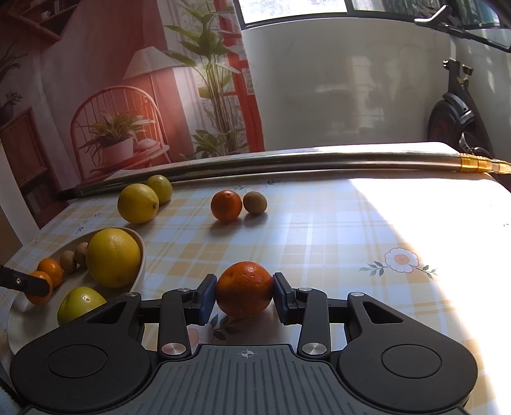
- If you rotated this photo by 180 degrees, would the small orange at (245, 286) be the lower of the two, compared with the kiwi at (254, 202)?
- no
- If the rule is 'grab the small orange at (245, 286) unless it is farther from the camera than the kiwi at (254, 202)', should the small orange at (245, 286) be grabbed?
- yes
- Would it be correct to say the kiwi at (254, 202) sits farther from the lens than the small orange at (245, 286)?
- yes
